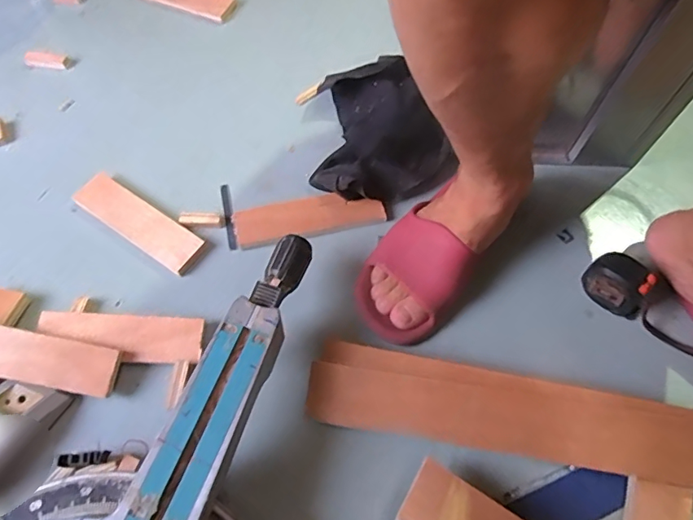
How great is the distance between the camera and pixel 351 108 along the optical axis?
0.70m

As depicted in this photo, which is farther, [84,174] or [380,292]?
[84,174]

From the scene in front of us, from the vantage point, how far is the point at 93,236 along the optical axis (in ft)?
2.03

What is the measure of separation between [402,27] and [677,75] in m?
0.41

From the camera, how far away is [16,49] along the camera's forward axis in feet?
2.52

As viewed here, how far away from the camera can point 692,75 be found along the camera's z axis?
1.779 ft

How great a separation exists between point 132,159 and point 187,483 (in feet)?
1.52

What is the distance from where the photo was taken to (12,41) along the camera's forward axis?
2.550 feet

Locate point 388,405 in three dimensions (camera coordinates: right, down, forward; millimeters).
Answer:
(41, 144, 490)

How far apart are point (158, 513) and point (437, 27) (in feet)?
1.30

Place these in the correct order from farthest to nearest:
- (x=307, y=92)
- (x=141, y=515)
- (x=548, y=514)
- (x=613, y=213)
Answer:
(x=307, y=92), (x=613, y=213), (x=548, y=514), (x=141, y=515)

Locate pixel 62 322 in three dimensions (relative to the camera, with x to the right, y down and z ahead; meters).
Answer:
(-0.313, 0.069, 0.524)

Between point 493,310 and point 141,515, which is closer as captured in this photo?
point 141,515

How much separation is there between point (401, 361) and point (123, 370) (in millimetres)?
301

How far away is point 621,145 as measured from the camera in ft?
2.10

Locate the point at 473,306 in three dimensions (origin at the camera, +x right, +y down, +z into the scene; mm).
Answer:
(148, 55, 583)

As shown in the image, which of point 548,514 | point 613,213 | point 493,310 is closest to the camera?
point 548,514

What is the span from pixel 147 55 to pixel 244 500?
0.68 m

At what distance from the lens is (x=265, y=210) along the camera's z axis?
0.63 meters

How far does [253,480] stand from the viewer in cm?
49.4

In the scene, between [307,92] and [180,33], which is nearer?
[307,92]

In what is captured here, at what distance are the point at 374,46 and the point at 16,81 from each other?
55.1 centimetres

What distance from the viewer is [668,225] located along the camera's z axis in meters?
0.57
